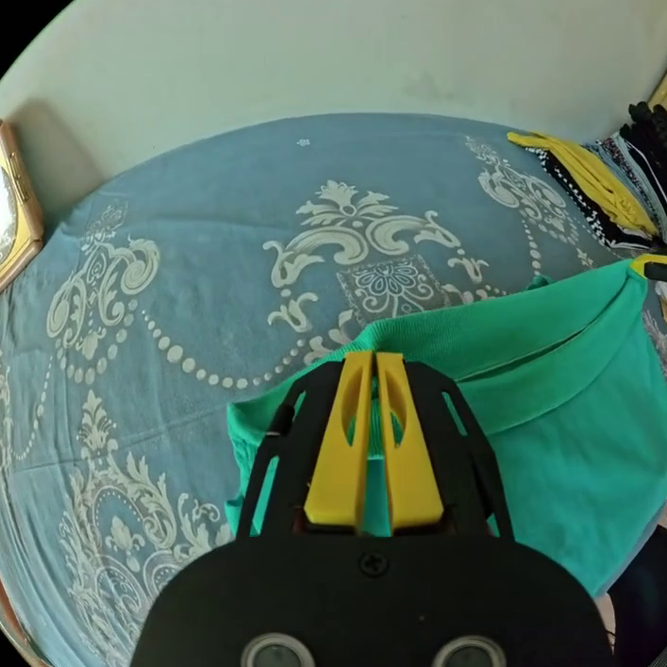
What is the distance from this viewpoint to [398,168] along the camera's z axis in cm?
38.6

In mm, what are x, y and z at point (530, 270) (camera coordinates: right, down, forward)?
(278, -100, 307)

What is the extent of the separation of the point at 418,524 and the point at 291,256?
296 millimetres

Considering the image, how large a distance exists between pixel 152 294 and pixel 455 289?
14.44 inches

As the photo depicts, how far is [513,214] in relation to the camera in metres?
0.358

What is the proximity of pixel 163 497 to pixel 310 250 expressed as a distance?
1.009ft

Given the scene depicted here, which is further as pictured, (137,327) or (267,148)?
(267,148)

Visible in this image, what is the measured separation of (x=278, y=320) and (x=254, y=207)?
183mm

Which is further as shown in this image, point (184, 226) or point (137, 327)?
point (184, 226)

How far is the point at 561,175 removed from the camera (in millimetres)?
418

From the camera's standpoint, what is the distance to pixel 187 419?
229mm

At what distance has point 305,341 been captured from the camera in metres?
0.261

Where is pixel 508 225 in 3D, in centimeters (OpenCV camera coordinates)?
(27.1, -18.1, 34.4)

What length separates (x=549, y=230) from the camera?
34.9 cm

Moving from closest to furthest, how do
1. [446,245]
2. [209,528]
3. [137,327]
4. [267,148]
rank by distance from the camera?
[209,528] → [137,327] → [446,245] → [267,148]

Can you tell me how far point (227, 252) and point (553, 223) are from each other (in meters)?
0.545

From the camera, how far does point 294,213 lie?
1.093ft

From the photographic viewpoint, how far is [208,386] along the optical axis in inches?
9.56

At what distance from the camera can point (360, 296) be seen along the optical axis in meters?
0.282

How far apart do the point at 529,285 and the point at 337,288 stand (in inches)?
9.59

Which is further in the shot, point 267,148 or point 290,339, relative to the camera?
point 267,148

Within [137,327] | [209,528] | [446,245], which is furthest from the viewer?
[446,245]

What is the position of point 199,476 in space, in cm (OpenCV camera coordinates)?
(-12.9, 12.7, 20.7)
